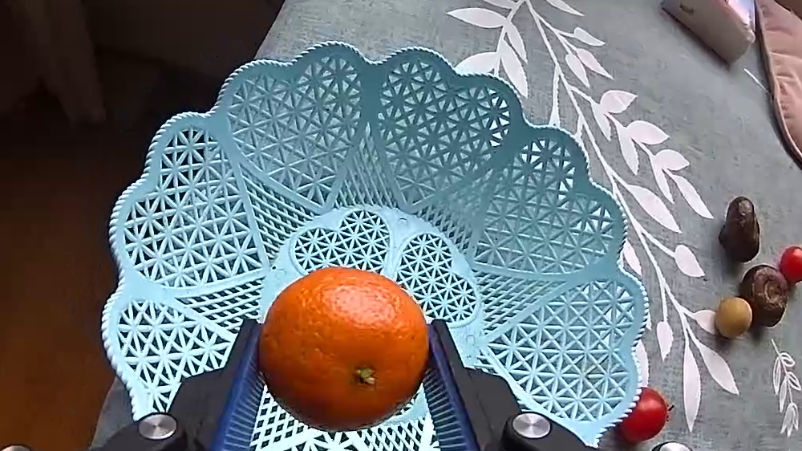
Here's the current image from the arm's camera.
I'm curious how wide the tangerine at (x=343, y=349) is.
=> 3.7 cm or so.
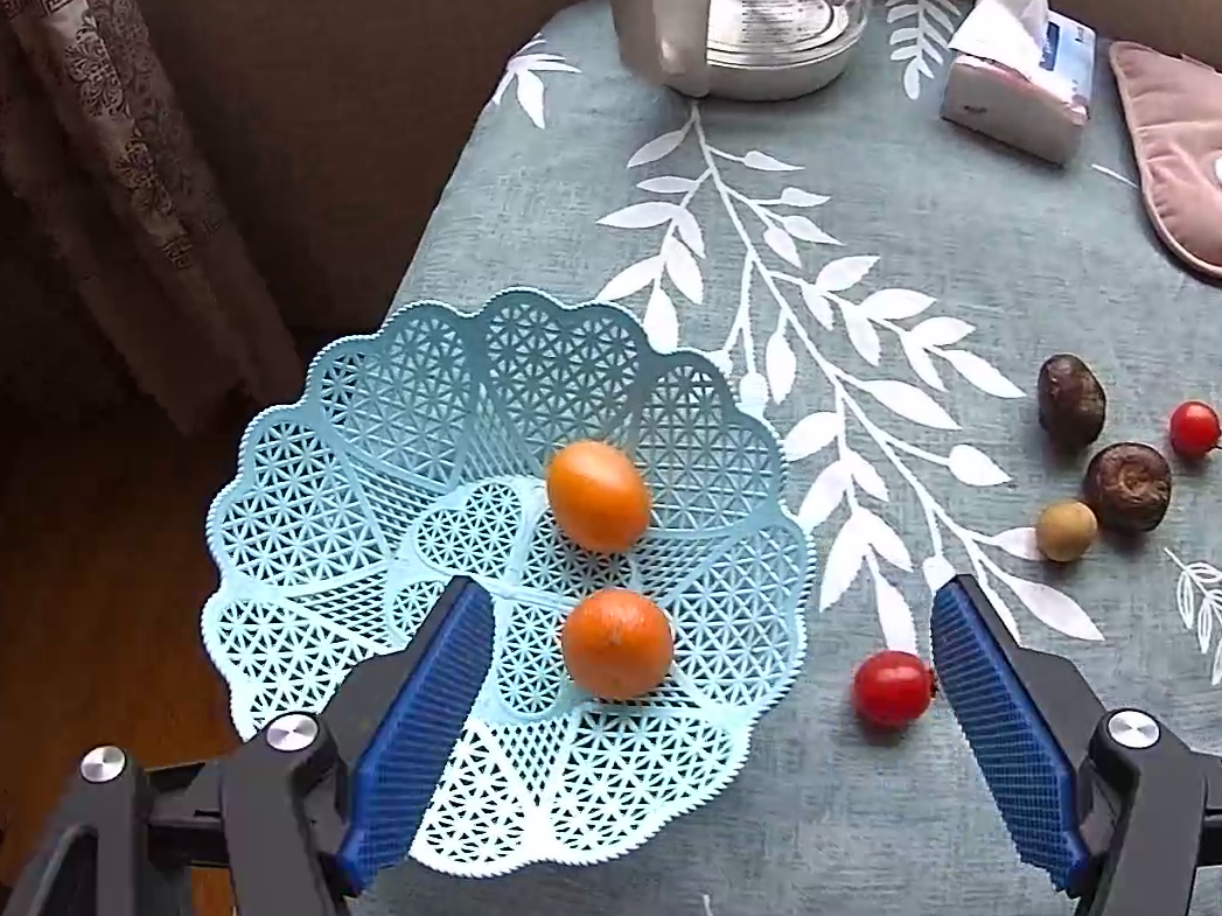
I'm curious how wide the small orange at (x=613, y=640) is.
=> 3.8 cm or so.
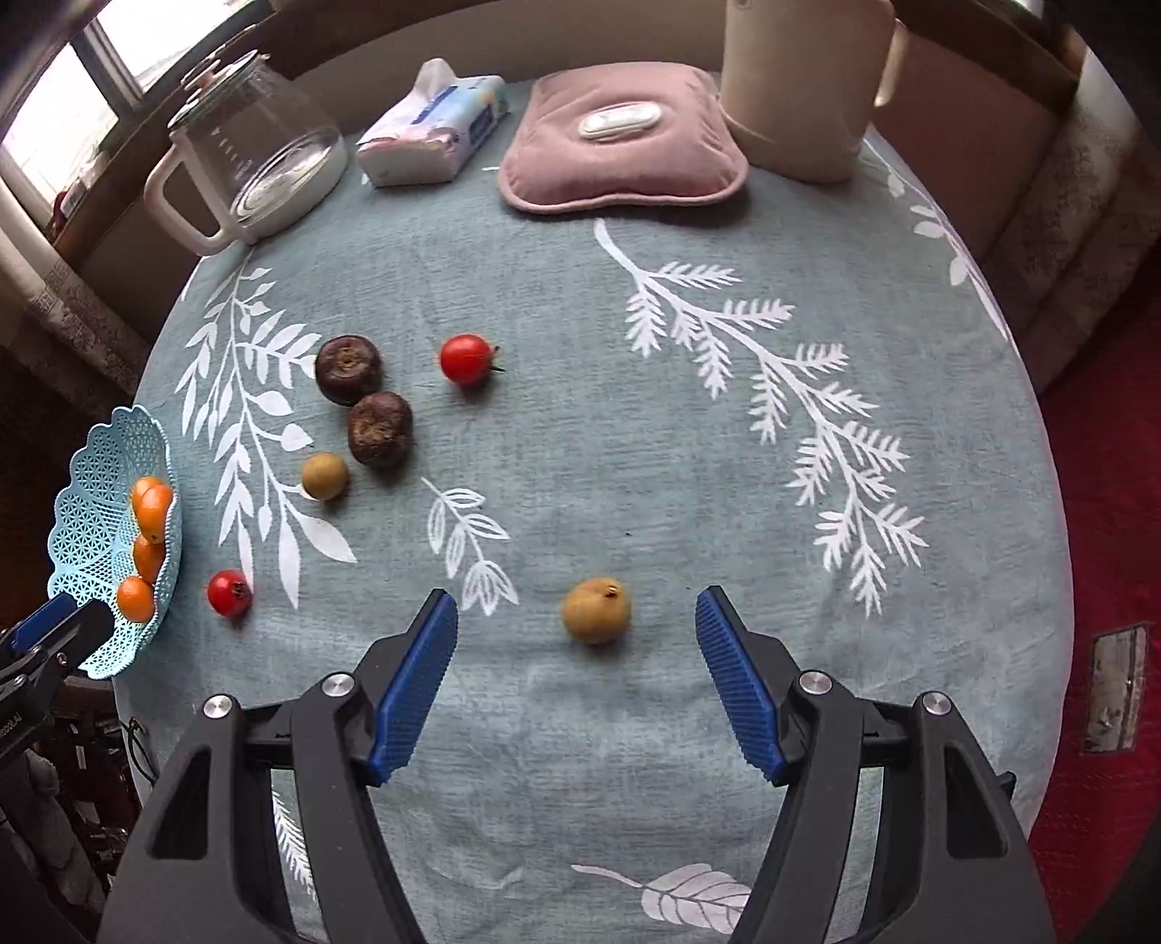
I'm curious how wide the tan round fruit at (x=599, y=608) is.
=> 2.8 cm or so.
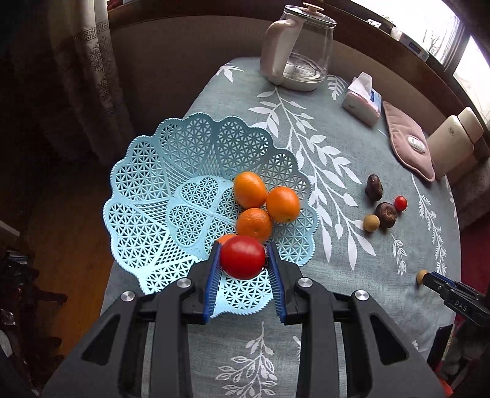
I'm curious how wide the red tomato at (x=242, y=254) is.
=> 2.7 cm or so.
